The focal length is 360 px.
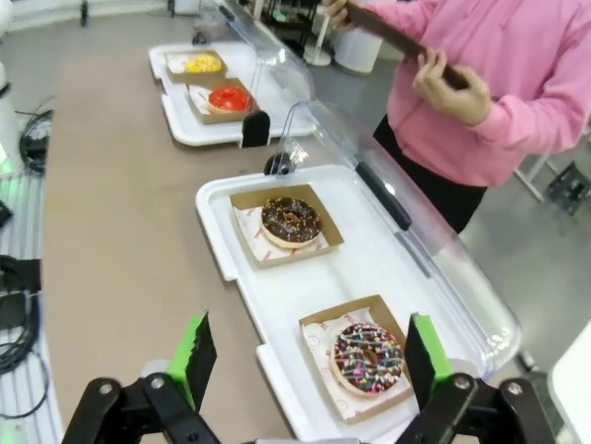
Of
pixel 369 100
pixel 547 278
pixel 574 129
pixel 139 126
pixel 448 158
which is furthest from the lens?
pixel 369 100

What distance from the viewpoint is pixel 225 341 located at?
1.402ft

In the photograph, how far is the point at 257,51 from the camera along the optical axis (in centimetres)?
57.8

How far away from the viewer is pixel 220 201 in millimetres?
559

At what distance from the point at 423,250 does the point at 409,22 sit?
0.585 meters

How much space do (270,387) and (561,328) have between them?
226.7cm

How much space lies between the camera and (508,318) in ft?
1.080

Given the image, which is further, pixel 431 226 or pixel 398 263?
pixel 398 263

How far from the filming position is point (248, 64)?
92.3 cm

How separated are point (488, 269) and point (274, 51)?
75.38 inches

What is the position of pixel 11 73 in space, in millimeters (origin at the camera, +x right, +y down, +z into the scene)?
(-2360, -1228, 2107)

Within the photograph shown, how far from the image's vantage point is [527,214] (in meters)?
2.459

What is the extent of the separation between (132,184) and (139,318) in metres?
0.244

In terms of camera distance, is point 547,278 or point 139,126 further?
point 547,278

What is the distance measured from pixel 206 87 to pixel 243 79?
113 mm

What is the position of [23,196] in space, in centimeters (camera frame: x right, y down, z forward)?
(-61.9, -5.9, 64.8)

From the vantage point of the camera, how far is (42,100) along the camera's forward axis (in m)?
1.948

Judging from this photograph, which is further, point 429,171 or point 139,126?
point 429,171

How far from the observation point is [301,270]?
51.9 centimetres

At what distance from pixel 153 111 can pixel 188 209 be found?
296mm

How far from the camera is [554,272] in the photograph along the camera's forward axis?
6.878 feet

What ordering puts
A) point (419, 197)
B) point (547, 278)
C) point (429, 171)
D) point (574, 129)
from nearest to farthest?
point (419, 197) < point (574, 129) < point (429, 171) < point (547, 278)

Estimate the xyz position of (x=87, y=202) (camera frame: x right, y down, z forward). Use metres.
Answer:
(-0.335, -0.032, 0.511)
